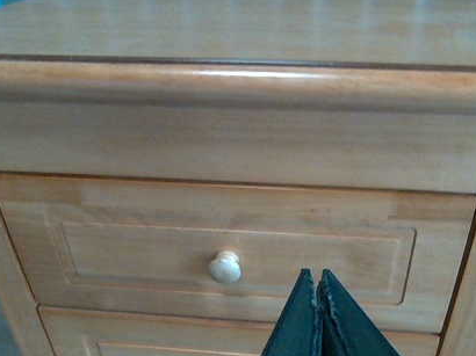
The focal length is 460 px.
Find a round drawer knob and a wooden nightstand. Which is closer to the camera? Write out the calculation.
Round drawer knob: at (224, 267), depth ≈ 35.2 cm
Wooden nightstand: at (131, 131), depth ≈ 31.2 cm
Comparison: 31.2 < 35.2
Closer to the camera: wooden nightstand
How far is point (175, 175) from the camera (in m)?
0.329
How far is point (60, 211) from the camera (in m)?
0.358
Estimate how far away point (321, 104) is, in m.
0.282
